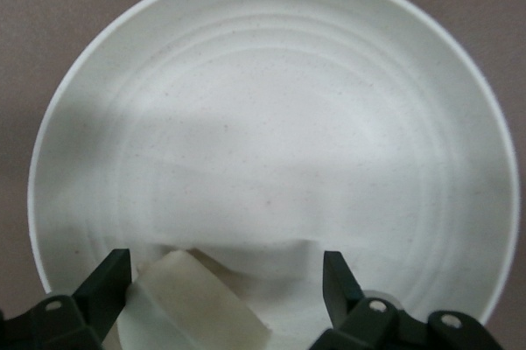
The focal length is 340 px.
Vertical direction from the gripper's centerline to the plate at pixel (x=281, y=131) in wrist view - up
the plate at pixel (x=281, y=131) sideways distance from gripper - 2.5 cm to the right
the pale bun at pixel (x=195, y=308) lateral offset from jaws - 1.0 cm to the left
